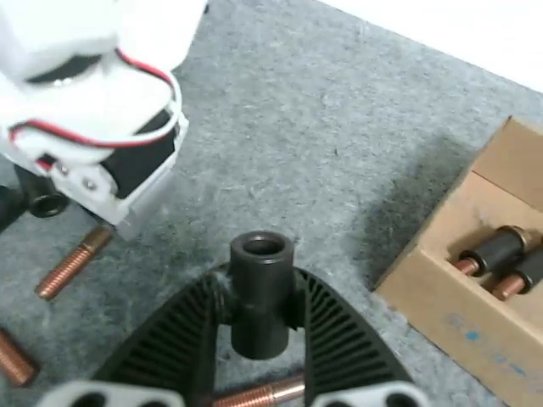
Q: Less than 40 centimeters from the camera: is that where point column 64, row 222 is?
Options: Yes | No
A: Yes
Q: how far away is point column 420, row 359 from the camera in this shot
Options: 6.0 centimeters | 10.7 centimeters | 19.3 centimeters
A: 19.3 centimeters
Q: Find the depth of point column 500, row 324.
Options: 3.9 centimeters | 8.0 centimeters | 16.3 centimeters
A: 16.3 centimeters
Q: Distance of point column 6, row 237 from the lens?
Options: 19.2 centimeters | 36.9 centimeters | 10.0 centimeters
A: 19.2 centimeters
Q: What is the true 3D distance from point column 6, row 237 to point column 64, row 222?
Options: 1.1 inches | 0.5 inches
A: 1.1 inches
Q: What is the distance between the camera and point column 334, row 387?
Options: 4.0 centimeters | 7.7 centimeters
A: 7.7 centimeters
